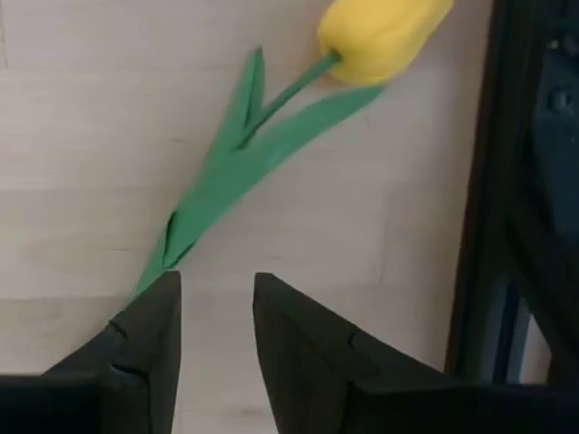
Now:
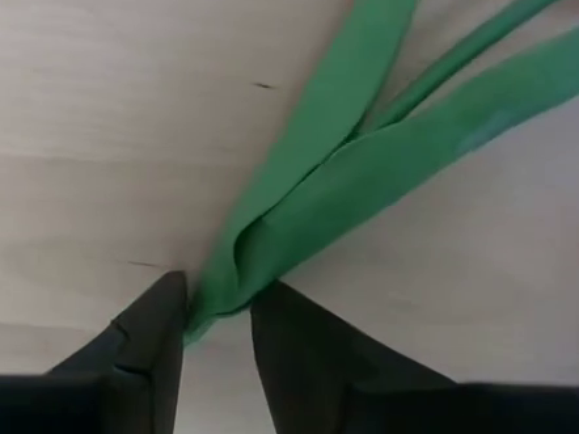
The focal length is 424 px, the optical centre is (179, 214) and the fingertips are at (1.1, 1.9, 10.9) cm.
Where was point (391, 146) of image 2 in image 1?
[233, 165]
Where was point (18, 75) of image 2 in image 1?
[35, 142]
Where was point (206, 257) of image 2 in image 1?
[154, 240]
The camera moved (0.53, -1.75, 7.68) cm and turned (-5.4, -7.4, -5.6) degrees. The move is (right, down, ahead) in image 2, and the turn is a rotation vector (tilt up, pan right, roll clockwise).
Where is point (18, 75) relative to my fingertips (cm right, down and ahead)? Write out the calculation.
Same point in image 1: (35, 142)
Lens distortion: small
Corrected for the turn = (35, 142) rotated by (5.4, 7.4, 5.6) degrees = (101, 92)
Shift in x = 101 - 18 = 83 px
Pixels from centre = 101 - 179 = -78 px
Depth = (focal length * move right - pixels from centre * move ahead) / shift = (424 * 0.53 - (-78) * 7.68) / 83 = (224.72 - (-599.04)) / 83 = 823.76 / 83 = 9.9 cm
Right of the camera = (x - centre x) * depth / focal length = (18 - 179) * 9.9 / 424 = -3.8 cm
Down from the camera = (y - centre y) * depth / focal length = (75 - 214) * 9.9 / 424 = -3.2 cm
Offset = (right, down, depth) - fingertips = (-3.8, -3.2, 9.9) - (1.1, 1.9, 10.9) = (-4.9, -5.1, -1.0) cm
Between the fingers? no
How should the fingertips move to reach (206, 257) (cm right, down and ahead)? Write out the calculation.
Same point in image 1: (154, 240)
Lens distortion: small
Corrected for the turn = (154, 240) rotated by (5.4, 7.4, 5.6) degrees = (208, 200)
Shift in y = 200 - 257 = -57 px
Pixels from centre = 200 - 214 = -14 px
Depth = (focal length * move down - pixels from centre * move ahead) / shift = (424 * (-1.75) - (-14) * 7.68) / (-57) = (-742 - (-107.52)) / (-57) = -634.48 / (-57) = 11.1 cm
Right of the camera = (x - centre x) * depth / focal length = (206 - 179) * 11.1 / 424 = 0.7 cm
Down from the camera = (y - centre y) * depth / focal length = (257 - 214) * 11.1 / 424 = 1.1 cm
Offset = (right, down, depth) - fingertips = (0.7, 1.1, 11.1) - (1.1, 1.9, 10.9) = (-0.4, -0.8, 0.2) cm
Between the fingers? yes
